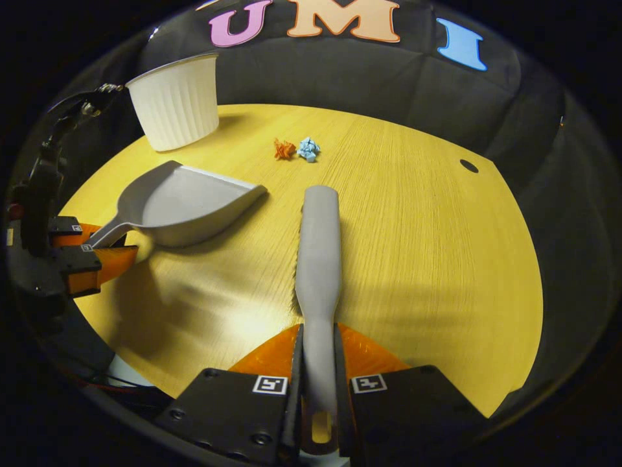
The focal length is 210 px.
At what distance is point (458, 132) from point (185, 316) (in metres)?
0.834

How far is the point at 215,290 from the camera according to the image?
0.186 m

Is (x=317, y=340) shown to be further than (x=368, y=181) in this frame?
No

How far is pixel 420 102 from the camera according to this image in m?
0.457

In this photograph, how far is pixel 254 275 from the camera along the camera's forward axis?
19.8 centimetres

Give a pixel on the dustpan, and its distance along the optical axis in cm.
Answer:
[184,204], 25.9 cm

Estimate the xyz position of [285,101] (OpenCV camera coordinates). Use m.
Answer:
(-0.093, -0.520, 0.584)

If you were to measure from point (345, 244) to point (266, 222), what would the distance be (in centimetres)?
9.7

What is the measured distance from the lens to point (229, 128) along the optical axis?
16.85 inches

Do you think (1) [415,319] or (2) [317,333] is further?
(1) [415,319]

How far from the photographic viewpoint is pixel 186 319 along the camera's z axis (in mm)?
164

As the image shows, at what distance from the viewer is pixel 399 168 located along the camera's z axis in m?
0.332

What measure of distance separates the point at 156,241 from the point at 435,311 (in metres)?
0.328

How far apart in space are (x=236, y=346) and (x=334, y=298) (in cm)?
10.7

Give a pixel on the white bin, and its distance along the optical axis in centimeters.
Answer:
[177,106], 28.7 centimeters

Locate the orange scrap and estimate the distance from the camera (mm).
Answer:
(284, 148), 331 mm

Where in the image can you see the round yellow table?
(420, 246)

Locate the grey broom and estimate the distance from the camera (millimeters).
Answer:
(319,249), 150 millimeters

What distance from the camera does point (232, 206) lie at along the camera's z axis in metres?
0.222

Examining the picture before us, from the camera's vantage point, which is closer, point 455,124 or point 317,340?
point 317,340

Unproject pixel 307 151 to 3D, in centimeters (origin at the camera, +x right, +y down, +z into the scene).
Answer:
(-0.7, -15.8, 33.0)

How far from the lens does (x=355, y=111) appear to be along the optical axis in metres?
0.566
